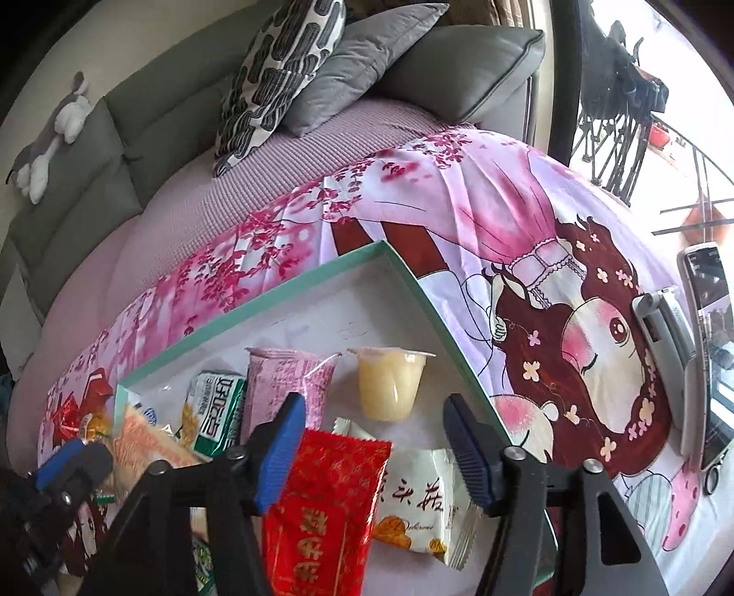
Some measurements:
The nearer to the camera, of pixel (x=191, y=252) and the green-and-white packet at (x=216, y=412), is the green-and-white packet at (x=216, y=412).
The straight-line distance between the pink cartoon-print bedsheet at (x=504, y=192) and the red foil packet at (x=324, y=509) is 11 in.
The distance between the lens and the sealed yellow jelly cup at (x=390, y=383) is 5 in.
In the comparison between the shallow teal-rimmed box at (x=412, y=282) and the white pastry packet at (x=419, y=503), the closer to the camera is the white pastry packet.
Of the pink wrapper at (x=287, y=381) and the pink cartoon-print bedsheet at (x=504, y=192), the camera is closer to the pink wrapper.
